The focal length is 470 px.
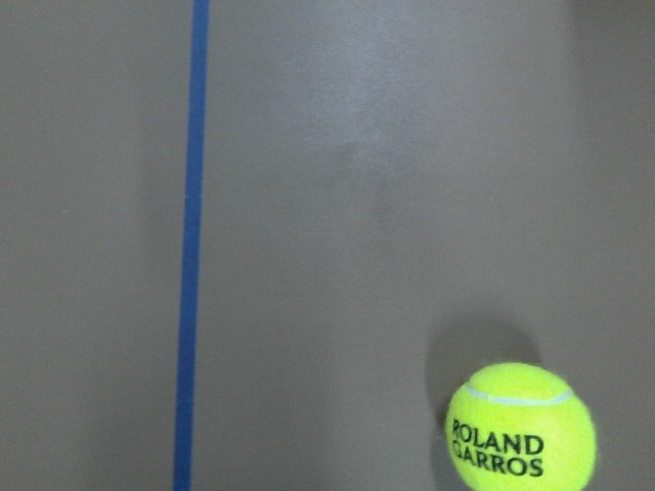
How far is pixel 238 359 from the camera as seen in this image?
0.274 metres

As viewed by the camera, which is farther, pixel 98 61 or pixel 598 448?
pixel 98 61

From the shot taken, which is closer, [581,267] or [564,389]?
[564,389]

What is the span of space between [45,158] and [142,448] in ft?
0.598

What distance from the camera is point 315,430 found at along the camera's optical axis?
0.270 metres

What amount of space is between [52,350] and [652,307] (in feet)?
1.162

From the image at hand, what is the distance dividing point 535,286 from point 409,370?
0.297 ft

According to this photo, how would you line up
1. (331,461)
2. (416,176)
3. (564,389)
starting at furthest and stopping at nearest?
(416,176) > (331,461) > (564,389)

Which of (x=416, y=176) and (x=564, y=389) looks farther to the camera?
(x=416, y=176)

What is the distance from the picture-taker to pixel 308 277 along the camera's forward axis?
0.281 metres

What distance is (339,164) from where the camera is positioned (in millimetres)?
289

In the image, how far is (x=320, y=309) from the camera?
0.914 ft

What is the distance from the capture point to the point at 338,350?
0.905 ft

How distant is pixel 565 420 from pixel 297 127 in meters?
0.213

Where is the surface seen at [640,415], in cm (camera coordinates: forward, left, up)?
(27.3, -18.2, -10.0)

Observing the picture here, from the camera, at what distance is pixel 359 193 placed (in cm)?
28.7

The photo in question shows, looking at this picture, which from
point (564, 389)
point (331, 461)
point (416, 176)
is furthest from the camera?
point (416, 176)

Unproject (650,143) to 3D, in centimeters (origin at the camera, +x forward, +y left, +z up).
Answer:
(29.3, -20.1, 6.2)

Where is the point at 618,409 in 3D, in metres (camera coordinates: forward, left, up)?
(0.273, -0.169, -0.097)

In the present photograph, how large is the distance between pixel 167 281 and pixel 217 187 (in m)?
0.063

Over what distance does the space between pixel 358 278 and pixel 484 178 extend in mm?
99

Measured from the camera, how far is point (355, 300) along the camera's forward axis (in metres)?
0.279

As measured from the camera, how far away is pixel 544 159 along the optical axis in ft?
0.954
